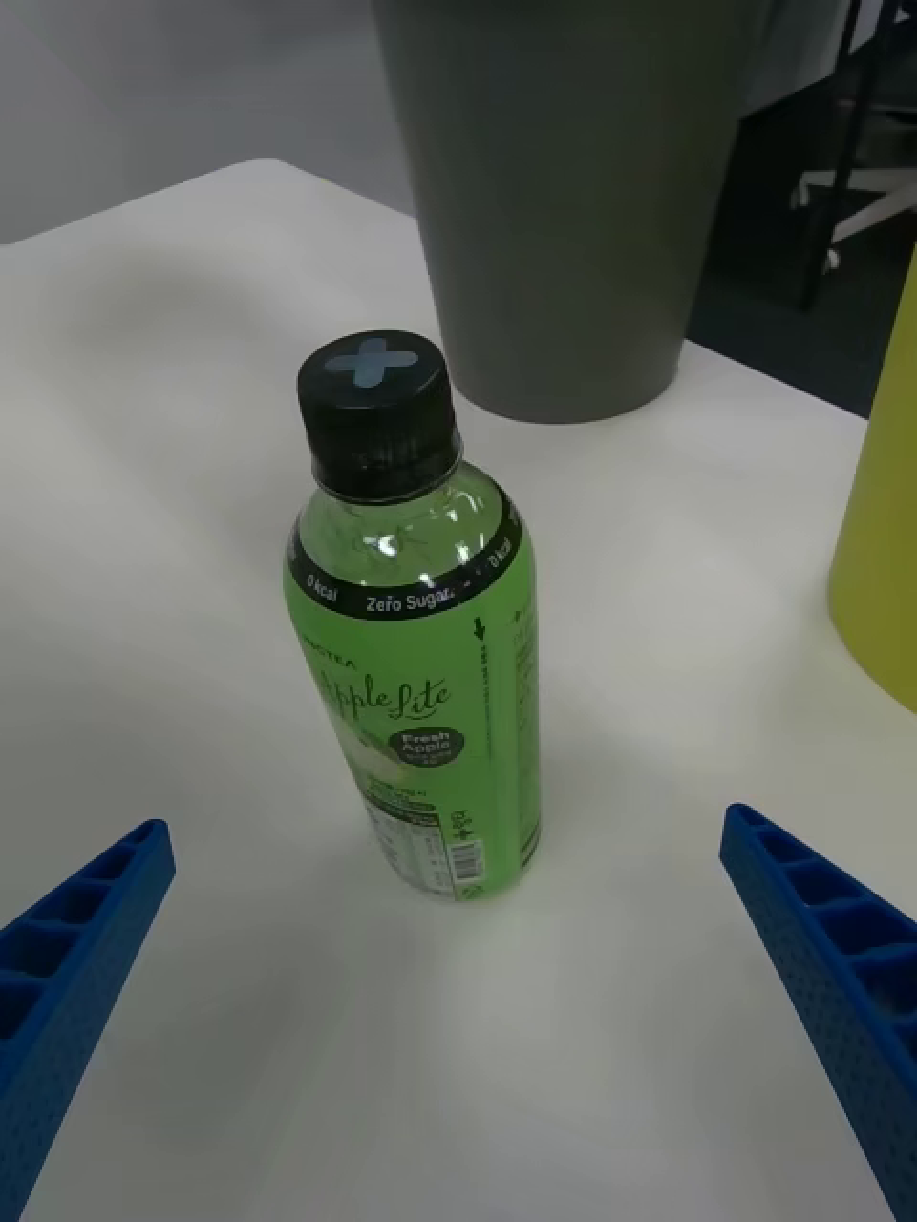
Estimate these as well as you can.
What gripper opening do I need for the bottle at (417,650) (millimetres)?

Something like 59 millimetres.

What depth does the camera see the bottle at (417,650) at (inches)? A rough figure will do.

I'd say 7 inches.

